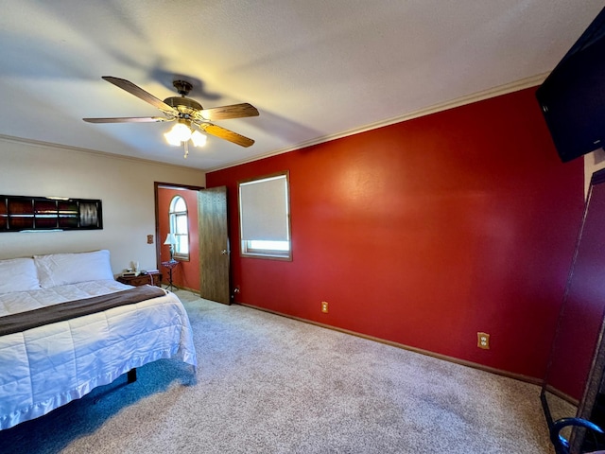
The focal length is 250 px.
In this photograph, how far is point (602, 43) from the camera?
3.81 ft

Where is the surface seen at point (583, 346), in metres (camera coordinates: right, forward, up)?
(1.78, 1.58, -0.76)

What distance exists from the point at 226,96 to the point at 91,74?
35.8 inches

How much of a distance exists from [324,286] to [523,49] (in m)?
2.77

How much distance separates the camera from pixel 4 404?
136 cm

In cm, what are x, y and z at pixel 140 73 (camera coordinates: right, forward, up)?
(-114, 175, 108)

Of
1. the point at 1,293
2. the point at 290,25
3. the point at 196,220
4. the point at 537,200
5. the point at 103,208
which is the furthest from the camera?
the point at 196,220

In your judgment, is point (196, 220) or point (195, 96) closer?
point (195, 96)

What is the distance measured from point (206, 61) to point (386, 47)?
3.82 ft

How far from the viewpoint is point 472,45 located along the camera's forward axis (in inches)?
62.1

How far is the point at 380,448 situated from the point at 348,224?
204cm

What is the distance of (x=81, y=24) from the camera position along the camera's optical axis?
4.33 ft

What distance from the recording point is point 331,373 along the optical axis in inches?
88.7

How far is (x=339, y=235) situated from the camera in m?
3.08

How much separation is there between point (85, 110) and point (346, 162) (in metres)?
2.60

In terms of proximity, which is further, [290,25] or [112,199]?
[112,199]

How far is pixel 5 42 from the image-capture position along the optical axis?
55.6 inches

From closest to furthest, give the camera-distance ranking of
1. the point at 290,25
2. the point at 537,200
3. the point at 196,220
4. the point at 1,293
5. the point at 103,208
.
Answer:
the point at 290,25, the point at 537,200, the point at 1,293, the point at 103,208, the point at 196,220

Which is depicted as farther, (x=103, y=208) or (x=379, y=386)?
(x=103, y=208)

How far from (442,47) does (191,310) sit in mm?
4414

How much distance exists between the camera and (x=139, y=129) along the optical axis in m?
2.70

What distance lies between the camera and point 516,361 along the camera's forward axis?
2.10 m

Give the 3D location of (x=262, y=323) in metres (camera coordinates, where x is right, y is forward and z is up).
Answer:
(-0.56, 3.45, -1.33)
